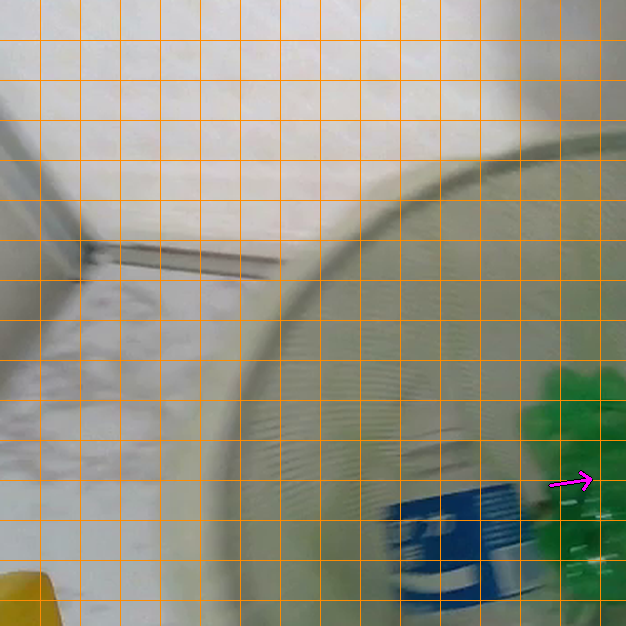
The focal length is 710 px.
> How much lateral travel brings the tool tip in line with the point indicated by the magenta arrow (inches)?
Right by 3.9 inches.
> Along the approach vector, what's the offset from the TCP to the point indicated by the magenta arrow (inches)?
Approximately 7.3 inches.
